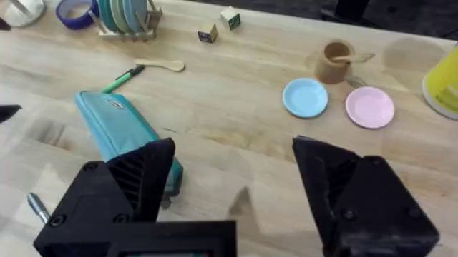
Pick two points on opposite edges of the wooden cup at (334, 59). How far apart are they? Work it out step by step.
Physical size ≈ 7.7 cm
Opposite edges: (326, 83), (341, 40)
Size in pixels = sqrt((341 - 326)^2 + (83 - 40)^2) = 46 px
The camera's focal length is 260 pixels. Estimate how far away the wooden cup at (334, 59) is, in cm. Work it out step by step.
Depth = focal length * physical size / size in pixels = 260 * 7.7 / 46 = 43.5 cm
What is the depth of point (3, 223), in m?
0.453
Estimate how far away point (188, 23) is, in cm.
58.7
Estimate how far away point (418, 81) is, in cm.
47.2
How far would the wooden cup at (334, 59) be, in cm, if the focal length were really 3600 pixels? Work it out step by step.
Depth = focal length * physical size / size in pixels = 3600 * 7.7 / 46 = 602.6 cm
